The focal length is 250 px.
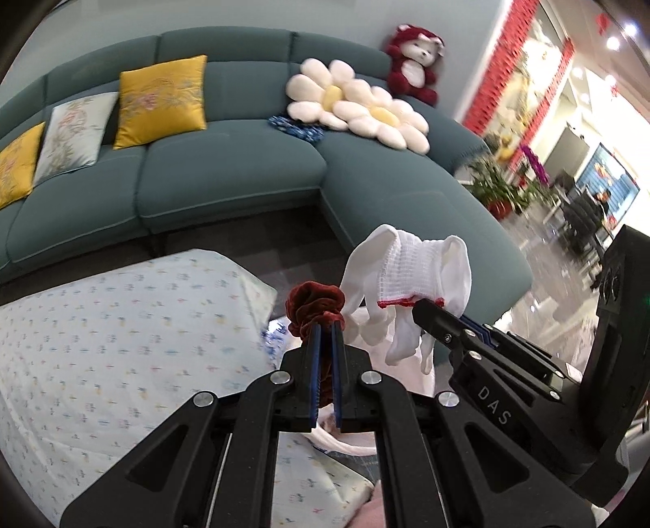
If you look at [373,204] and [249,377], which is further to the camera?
[373,204]

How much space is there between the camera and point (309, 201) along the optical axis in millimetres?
974

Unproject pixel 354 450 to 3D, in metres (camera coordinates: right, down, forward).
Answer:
(0.040, 0.258, 0.275)

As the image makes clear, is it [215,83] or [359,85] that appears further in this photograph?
[359,85]

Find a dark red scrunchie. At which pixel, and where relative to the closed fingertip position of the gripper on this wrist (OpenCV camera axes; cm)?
(315, 302), offset (-0.5, -1.4, 0.5)

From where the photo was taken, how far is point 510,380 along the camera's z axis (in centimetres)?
7.3

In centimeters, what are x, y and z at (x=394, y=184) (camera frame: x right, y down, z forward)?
(24.9, -28.7, 84.9)

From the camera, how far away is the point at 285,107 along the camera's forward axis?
43.15 inches

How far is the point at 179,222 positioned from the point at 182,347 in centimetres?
56.0

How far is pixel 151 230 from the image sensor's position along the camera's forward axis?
28.90 inches

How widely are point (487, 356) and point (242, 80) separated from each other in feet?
4.45

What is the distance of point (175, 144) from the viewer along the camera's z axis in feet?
2.48

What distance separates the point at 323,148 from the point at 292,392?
1.03 metres

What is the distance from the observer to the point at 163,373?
303 mm

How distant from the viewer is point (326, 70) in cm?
104.8

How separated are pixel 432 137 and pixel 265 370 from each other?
4.588 ft

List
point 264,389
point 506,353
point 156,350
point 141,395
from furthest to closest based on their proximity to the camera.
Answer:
point 156,350, point 141,395, point 506,353, point 264,389

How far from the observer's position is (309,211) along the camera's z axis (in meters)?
1.28
